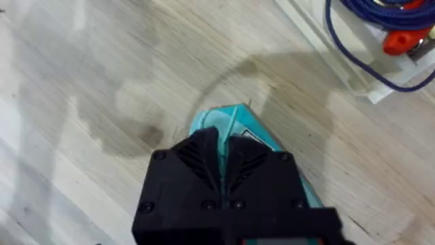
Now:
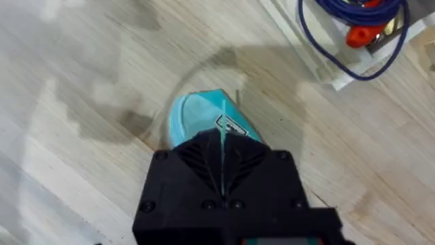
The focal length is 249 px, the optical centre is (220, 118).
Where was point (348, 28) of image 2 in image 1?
[384, 33]
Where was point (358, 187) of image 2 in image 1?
[403, 213]
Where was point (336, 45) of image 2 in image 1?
[371, 53]
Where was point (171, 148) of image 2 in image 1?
hidden
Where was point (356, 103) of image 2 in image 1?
[397, 117]
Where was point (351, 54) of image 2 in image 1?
[390, 63]
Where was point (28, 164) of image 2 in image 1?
[57, 179]
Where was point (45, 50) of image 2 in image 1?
[74, 70]
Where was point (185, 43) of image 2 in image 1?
[206, 58]
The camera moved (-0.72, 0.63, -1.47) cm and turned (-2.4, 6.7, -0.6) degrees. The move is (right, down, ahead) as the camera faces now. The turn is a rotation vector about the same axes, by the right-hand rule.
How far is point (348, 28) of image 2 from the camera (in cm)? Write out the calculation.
Match in image 1: (384, 33)
Lens distortion: small
Without the rotation = (384, 33) rotated by (2.4, -6.7, 0.6) degrees = (348, 29)
Shift in y = 29 − 28 = 1 px, too small to triangulate
Estimated depth ≈ 22.9 cm
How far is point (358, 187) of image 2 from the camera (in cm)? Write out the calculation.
Match in image 1: (403, 213)
Lens distortion: small
Without the rotation = (403, 213) rotated by (2.4, -6.7, 0.6) degrees = (359, 196)
Shift in y = 196 − 187 = 9 px, too small to triangulate
Estimated depth ≈ 29.4 cm
